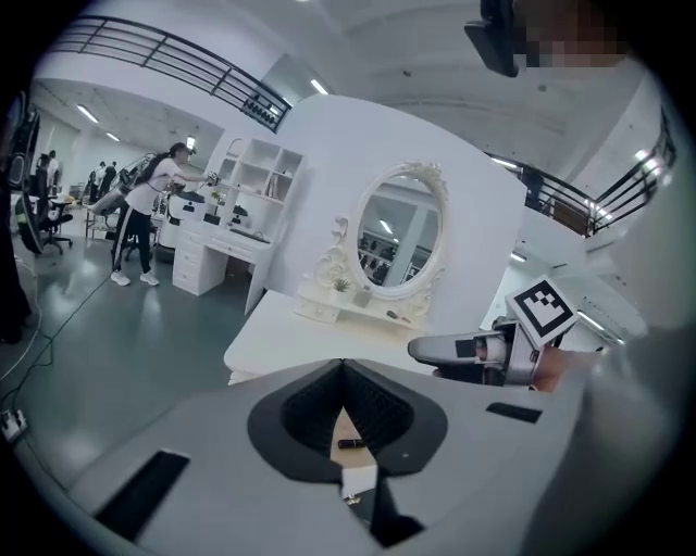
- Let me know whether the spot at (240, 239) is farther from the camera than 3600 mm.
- no
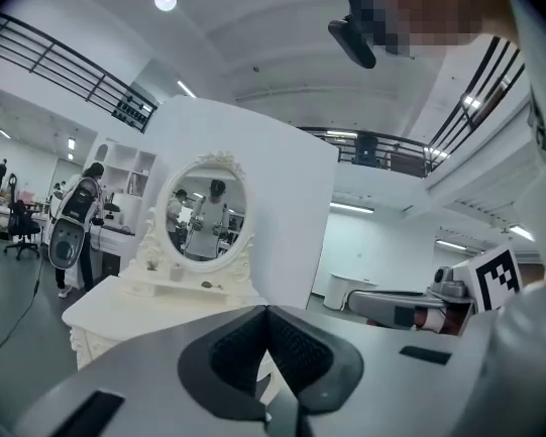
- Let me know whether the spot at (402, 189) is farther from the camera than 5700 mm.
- no
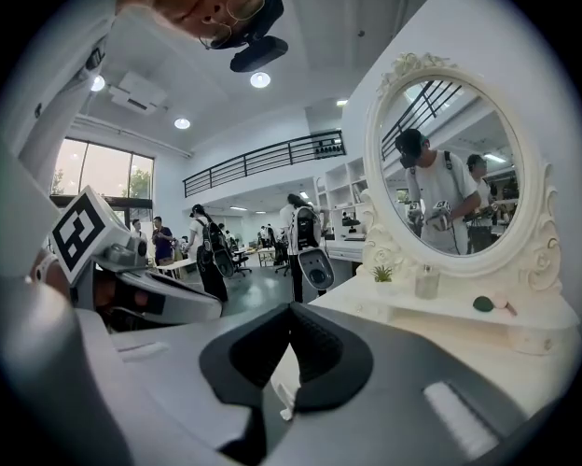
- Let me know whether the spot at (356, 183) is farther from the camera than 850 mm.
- yes
